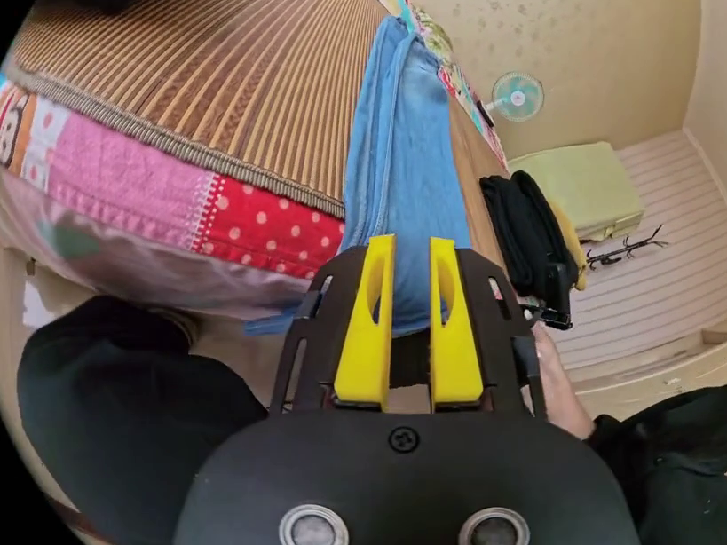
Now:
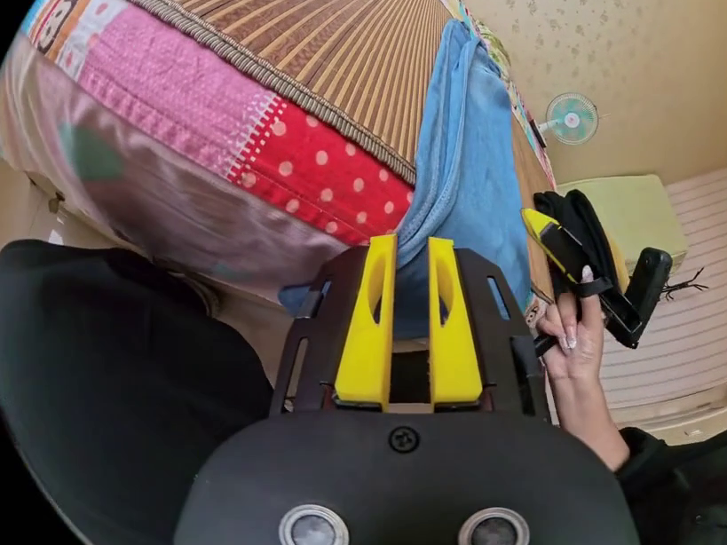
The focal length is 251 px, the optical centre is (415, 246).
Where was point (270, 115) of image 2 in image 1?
[213, 194]
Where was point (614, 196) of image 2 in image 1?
[565, 165]
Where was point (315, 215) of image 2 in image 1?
[265, 261]
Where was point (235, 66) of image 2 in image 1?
[176, 156]
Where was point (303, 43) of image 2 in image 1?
[230, 107]
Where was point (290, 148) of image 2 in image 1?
[235, 217]
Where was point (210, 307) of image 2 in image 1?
[190, 334]
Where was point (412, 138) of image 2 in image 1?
[339, 172]
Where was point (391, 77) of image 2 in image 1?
[316, 114]
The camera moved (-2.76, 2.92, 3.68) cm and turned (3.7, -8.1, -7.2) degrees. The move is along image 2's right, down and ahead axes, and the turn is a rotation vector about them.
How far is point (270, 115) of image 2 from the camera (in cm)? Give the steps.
Match in image 1: (213, 194)
Lens distortion: too large to triangulate
Depth ≈ 10.8 cm
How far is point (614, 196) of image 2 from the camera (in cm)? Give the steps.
Match in image 1: (565, 165)
Lens distortion: too large to triangulate
Depth ≈ 186.5 cm
